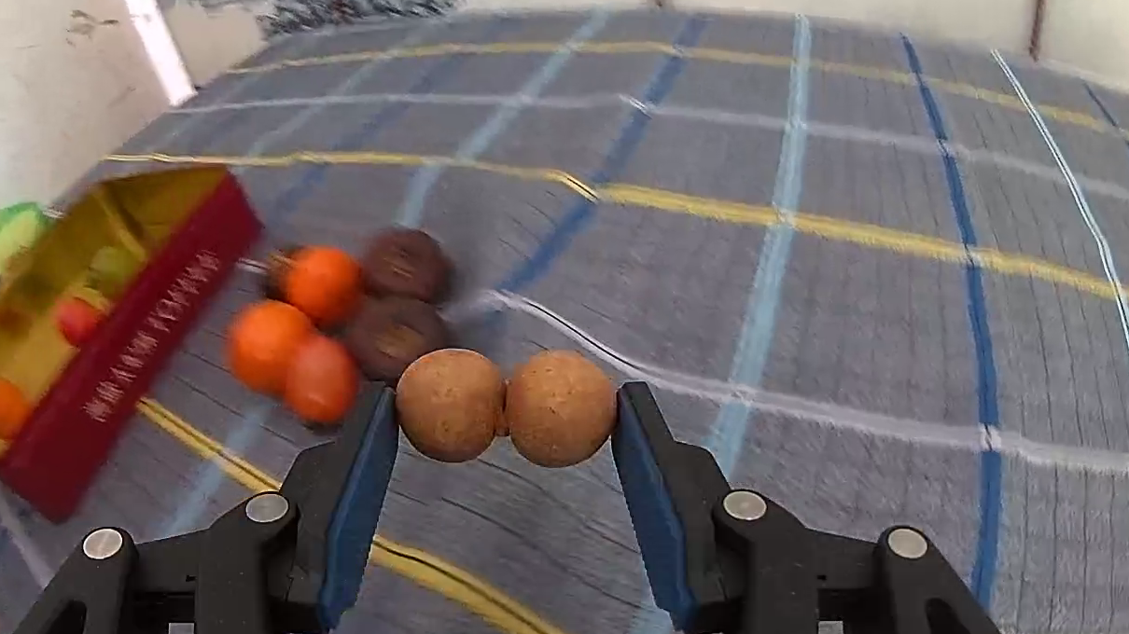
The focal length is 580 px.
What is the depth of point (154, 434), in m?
0.24
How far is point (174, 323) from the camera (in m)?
0.28
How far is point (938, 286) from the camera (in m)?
0.21
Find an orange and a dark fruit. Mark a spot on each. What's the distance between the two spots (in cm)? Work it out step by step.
Orange: pixel (265, 334), depth ≈ 22.6 cm
Dark fruit: pixel (390, 334), depth ≈ 22.5 cm
Gap across the image ≈ 5.6 cm
Depth gap = 22.6 - 22.5 = 0.1 cm
Straight-line distance = √(gap across the image² + depth gap²) = √(5.6² + 0.1²) = 5.6 cm
